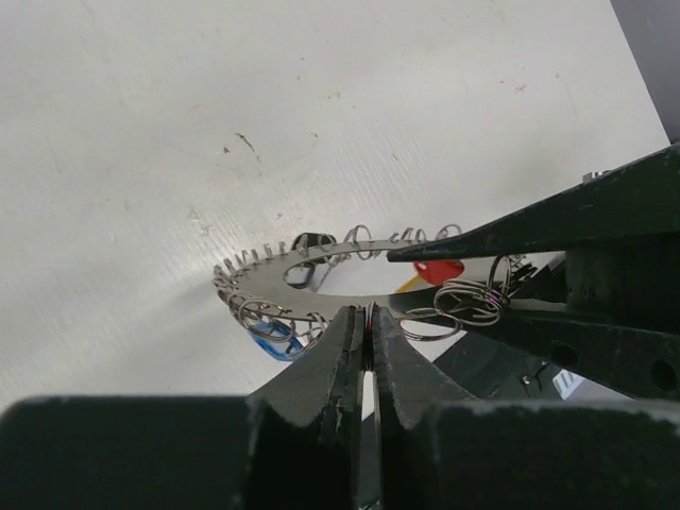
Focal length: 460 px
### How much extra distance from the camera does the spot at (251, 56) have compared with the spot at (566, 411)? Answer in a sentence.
The range offset of the spot at (251, 56) beyond the spot at (566, 411) is 330mm.

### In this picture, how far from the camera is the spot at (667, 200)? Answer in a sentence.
Relative to the camera, the spot at (667, 200) sits at a depth of 106mm.

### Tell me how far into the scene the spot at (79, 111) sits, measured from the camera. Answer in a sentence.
The spot at (79, 111) appears at a camera distance of 316mm.

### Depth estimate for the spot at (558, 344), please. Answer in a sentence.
Seen from the camera, the spot at (558, 344) lies at a depth of 141mm.

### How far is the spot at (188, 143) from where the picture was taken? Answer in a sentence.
From where the picture was taken, the spot at (188, 143) is about 339mm away.

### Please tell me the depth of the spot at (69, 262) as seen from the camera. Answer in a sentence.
The estimated depth of the spot at (69, 262) from the camera is 305mm.

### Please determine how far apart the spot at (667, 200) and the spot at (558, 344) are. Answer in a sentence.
The straight-line distance between the spot at (667, 200) and the spot at (558, 344) is 55mm.

